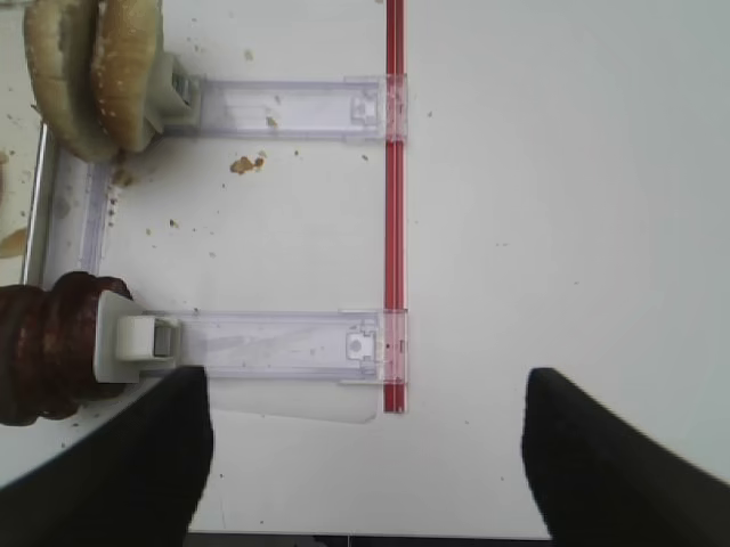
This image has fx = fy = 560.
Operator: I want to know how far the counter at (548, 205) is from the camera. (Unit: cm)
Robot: 31cm.
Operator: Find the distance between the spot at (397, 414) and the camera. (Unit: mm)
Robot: 284mm.
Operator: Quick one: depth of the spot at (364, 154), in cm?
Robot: 32cm.
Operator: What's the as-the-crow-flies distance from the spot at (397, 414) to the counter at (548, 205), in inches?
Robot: 6in.
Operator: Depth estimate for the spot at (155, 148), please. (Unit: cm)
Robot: 32cm.
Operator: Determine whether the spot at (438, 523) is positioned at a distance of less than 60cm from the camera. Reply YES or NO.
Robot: YES.
